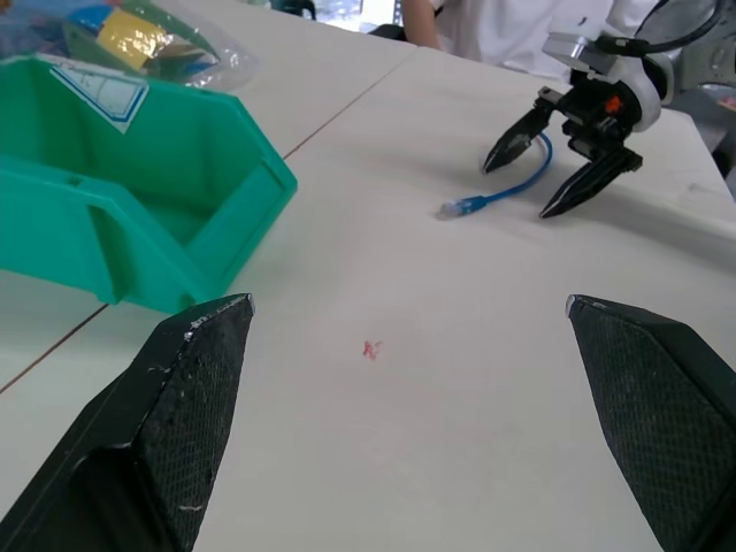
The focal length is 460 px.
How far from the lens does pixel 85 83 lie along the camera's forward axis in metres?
0.266

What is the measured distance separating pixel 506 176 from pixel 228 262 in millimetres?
274

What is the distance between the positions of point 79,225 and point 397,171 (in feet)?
0.829

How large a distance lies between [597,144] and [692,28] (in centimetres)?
9.4

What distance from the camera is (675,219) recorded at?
38.6 centimetres

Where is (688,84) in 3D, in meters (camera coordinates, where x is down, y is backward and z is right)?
(-0.142, -0.330, 0.236)

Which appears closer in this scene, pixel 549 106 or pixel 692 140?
pixel 549 106

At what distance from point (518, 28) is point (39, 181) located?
0.896 metres

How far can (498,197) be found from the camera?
369 mm

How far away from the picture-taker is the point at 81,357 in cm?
20.7

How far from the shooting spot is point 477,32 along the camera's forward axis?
33.80 inches

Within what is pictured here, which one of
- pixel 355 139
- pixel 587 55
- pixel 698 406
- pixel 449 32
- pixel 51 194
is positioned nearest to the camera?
pixel 698 406

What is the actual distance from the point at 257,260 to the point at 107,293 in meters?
0.083

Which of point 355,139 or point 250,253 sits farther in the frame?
point 355,139

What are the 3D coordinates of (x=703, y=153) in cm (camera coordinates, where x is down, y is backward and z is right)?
(-14.1, -50.8, 38.0)

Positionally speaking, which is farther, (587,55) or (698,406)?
(587,55)

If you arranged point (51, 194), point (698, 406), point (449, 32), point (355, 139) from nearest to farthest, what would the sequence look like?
point (698, 406), point (51, 194), point (355, 139), point (449, 32)

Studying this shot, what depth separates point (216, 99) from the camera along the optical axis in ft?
0.843

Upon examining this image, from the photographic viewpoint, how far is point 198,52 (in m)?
0.431

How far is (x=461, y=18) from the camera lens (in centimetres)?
86.5

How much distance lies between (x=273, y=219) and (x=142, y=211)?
8.5 cm

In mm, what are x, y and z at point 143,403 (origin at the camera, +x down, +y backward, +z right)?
(17, -60, -30)

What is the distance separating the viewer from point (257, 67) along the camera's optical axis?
534 mm
